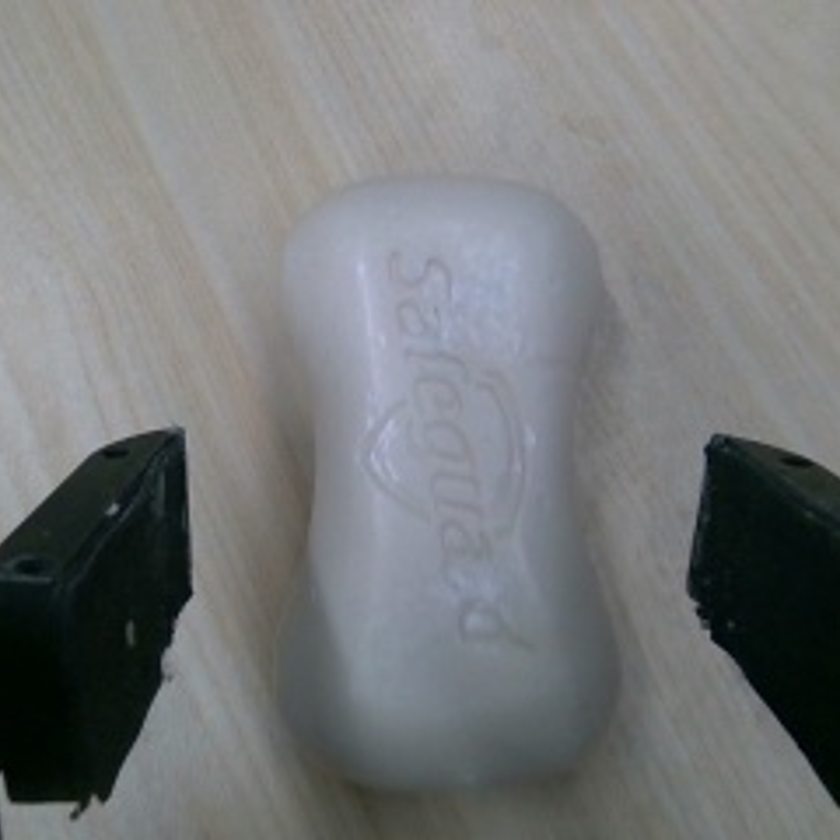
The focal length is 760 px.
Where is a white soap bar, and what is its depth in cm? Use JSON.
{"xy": [446, 652], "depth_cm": 10.6}
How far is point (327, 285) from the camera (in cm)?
11.3
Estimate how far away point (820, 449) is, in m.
0.14
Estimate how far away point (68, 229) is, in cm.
14.2
